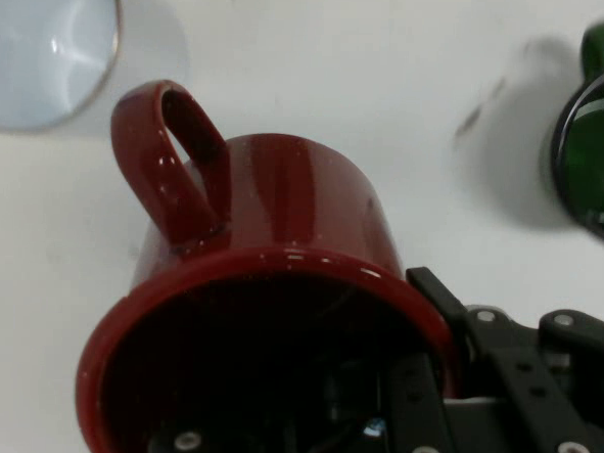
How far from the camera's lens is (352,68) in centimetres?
36.8

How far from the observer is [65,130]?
1.261 feet

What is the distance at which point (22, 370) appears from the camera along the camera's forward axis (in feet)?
1.334

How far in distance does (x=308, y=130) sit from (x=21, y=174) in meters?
0.182

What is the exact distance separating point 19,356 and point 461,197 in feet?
0.976

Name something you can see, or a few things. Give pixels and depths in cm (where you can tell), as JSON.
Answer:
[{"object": "green mug", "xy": [598, 171], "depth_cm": 34.4}, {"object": "red mug", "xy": [277, 282]}]

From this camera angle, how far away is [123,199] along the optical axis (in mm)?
385

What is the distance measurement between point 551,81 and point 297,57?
146 millimetres

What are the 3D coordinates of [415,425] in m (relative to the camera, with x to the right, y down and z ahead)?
(0.019, 0.034, 0.105)

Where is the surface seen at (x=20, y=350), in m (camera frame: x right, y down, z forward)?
(-0.182, 0.080, 0.405)

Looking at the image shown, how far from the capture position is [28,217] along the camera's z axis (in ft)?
1.296

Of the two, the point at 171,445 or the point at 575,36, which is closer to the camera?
the point at 171,445

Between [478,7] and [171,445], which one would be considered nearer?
[171,445]

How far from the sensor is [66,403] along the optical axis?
0.404 meters

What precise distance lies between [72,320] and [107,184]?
9.1cm

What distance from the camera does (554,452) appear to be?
94 mm

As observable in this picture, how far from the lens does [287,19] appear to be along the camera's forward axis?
0.377m

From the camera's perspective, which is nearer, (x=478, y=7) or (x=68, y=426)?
(x=478, y=7)
